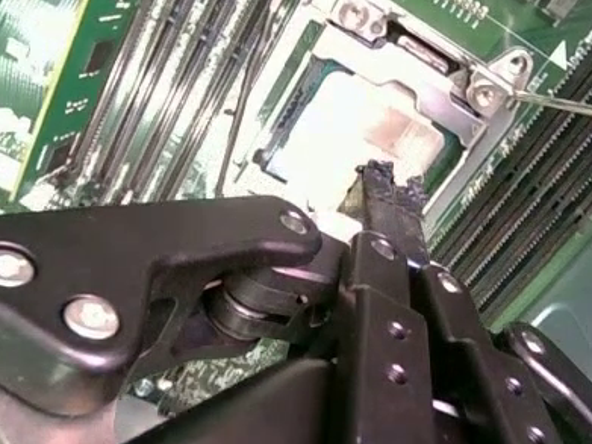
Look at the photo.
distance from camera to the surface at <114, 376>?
2.7 inches

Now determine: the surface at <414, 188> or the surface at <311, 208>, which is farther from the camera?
The surface at <311, 208>

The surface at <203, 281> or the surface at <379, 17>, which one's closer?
The surface at <203, 281>

